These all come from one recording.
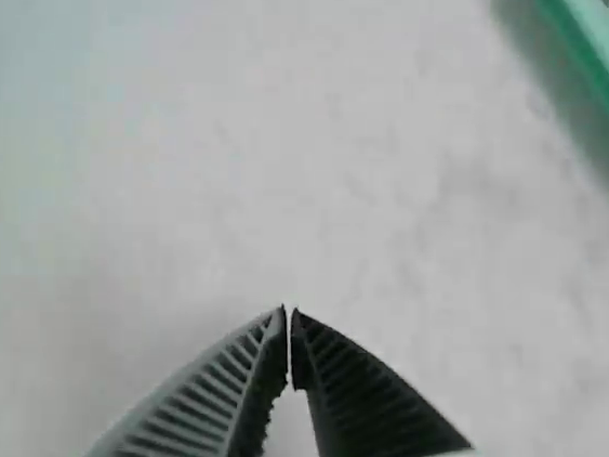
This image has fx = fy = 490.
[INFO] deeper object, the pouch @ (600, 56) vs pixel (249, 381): The pouch @ (600, 56)
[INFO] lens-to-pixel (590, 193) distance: 6 inches
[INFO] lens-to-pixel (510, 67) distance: 7 inches
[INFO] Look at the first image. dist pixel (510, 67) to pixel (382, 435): 6 inches
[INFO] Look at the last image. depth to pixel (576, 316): 6 inches
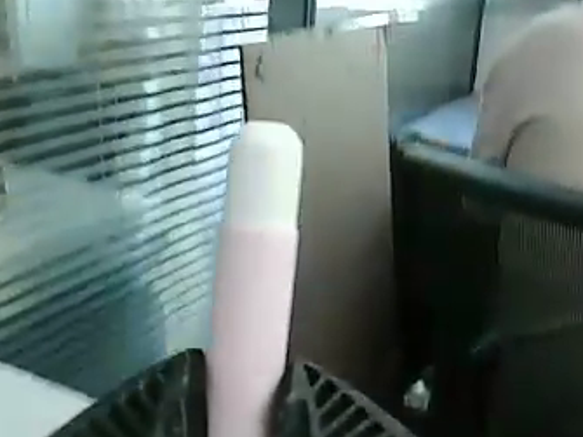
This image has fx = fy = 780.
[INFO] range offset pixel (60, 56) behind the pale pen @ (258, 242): 33 inches
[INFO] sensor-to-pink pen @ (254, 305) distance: 5 inches
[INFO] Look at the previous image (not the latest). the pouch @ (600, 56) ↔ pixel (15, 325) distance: 10 inches
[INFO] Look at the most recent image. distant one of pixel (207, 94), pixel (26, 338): Pixel (207, 94)
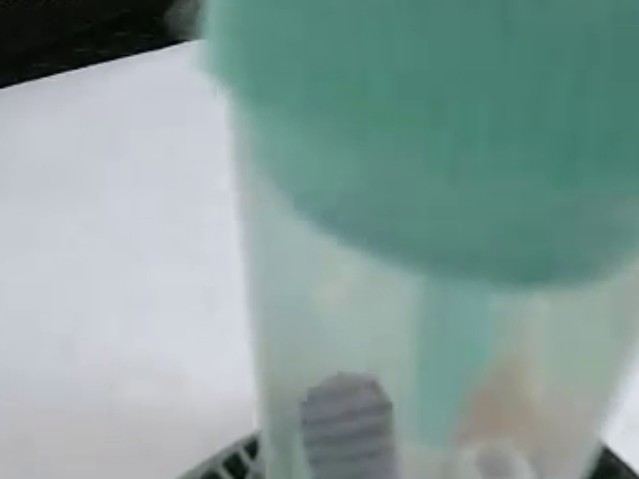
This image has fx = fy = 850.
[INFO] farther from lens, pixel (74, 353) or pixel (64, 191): Pixel (64, 191)
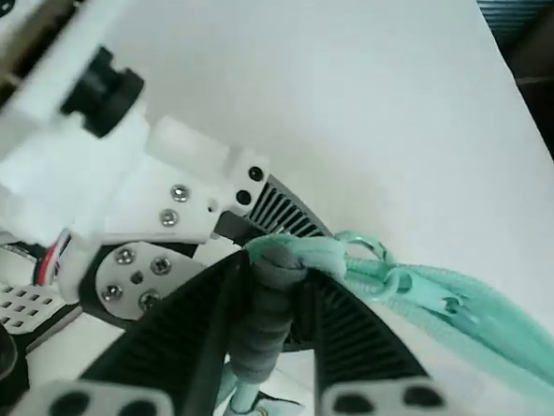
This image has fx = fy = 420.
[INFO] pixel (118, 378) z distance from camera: 3 inches
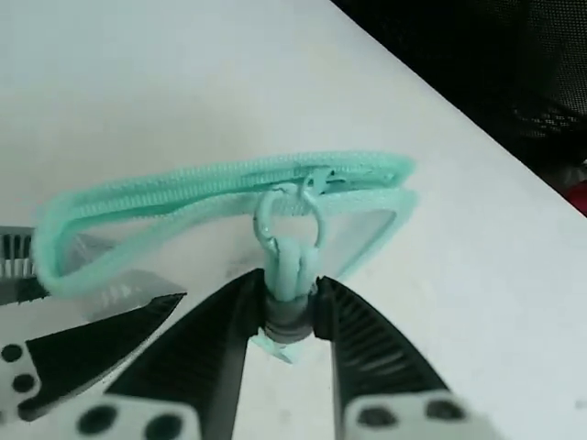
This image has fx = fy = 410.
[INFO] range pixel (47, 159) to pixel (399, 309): 12 inches
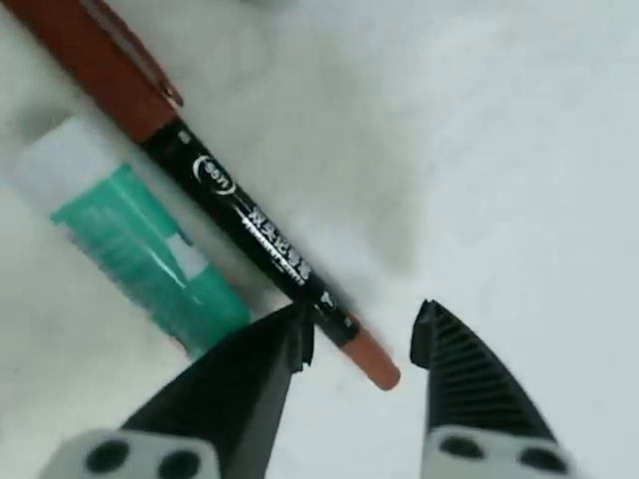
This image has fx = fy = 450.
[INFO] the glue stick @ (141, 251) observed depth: 5 inches
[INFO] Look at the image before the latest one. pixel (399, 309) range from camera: 14 inches
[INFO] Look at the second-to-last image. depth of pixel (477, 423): 3 inches
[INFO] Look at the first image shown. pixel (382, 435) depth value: 3 inches
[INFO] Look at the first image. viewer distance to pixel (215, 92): 9 inches
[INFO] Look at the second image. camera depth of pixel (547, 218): 27 inches
